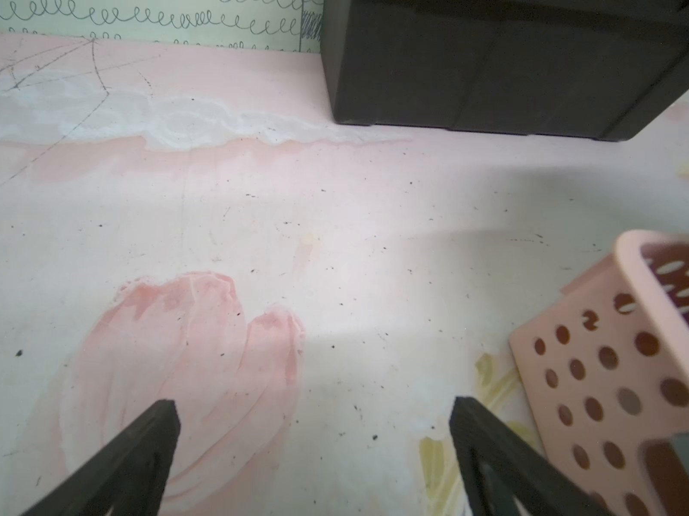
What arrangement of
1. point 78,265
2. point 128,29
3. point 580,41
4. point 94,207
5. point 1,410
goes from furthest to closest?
point 128,29 > point 580,41 > point 94,207 > point 78,265 > point 1,410

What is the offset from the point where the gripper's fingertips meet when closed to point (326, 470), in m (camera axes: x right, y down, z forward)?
(0.002, 0.039, 0.034)

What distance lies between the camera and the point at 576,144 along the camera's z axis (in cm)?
32.4

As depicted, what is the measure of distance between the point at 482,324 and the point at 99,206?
253mm

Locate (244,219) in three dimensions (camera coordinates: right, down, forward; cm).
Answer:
(-6.9, -2.5, 19.2)

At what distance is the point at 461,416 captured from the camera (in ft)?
0.33

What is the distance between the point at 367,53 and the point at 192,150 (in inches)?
5.97

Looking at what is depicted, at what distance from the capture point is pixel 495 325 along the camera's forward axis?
187mm

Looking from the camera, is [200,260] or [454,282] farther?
[454,282]

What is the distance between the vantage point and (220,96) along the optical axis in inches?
10.30

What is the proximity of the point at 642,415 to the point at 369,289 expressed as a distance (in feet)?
0.38

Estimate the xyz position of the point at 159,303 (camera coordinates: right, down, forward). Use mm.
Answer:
(-102, 24, 151)

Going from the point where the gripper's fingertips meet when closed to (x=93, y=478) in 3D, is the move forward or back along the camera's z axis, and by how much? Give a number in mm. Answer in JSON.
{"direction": "back", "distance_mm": 36}

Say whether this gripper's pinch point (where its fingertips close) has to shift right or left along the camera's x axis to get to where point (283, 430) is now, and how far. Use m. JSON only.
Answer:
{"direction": "left", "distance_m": 0.019}

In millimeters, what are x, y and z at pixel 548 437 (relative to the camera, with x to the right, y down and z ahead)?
(97, 81, 153)

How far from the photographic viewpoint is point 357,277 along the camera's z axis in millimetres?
185

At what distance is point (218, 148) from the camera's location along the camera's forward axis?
223mm

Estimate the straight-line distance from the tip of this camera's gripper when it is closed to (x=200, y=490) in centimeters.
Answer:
6.7

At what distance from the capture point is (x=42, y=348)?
12.8cm

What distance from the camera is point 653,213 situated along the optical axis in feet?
0.91

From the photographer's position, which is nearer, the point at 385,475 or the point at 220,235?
the point at 385,475

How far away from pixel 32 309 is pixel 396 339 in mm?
194

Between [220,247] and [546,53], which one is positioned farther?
[546,53]

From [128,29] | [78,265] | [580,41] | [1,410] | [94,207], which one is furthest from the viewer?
[128,29]

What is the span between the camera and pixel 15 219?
158mm

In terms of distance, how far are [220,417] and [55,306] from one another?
105mm

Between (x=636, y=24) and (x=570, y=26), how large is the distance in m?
0.05
